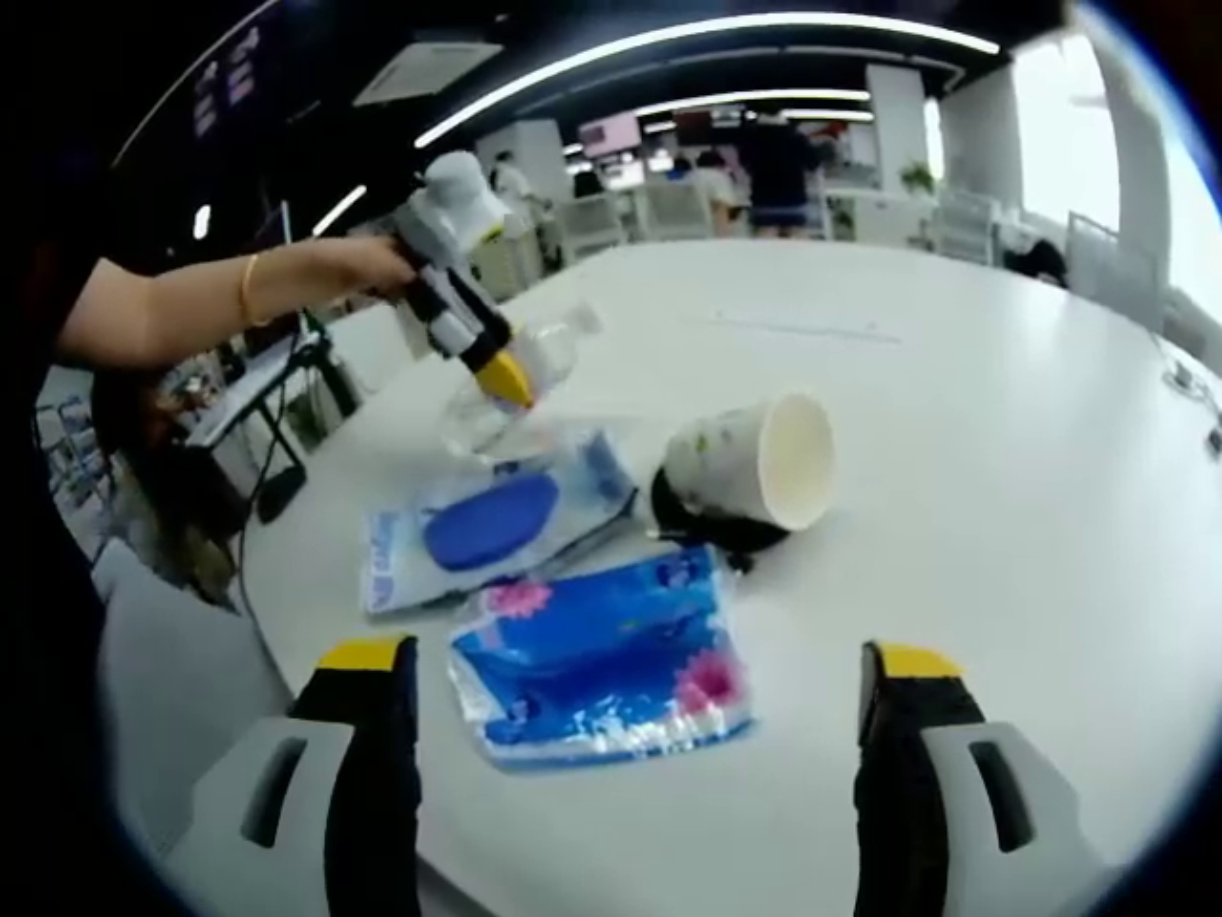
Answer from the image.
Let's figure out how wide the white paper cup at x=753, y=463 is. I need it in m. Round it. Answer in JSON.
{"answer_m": 0.05}

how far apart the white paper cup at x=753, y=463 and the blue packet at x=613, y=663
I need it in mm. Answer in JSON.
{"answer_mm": 110}

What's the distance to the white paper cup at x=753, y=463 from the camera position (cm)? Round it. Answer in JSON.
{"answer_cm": 18}

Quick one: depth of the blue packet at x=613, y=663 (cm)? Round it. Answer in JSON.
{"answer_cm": 17}

